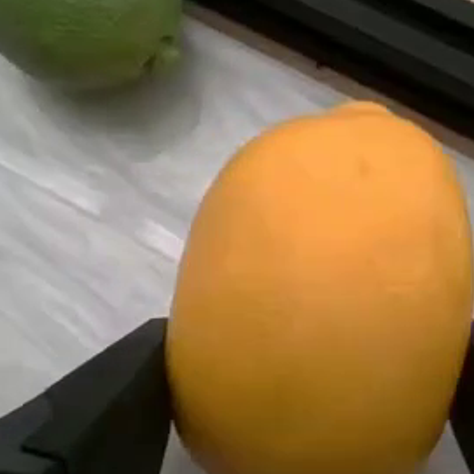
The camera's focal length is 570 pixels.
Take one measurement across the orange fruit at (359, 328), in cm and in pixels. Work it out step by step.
True span ≈ 4.8 cm
Edge pixels: (176, 292), (466, 350)
Span in pixels = sqrt((466 - 176)^2 + (350 - 292)^2) = 296 px
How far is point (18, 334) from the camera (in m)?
0.139
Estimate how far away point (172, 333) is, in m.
0.094
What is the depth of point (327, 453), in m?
0.083
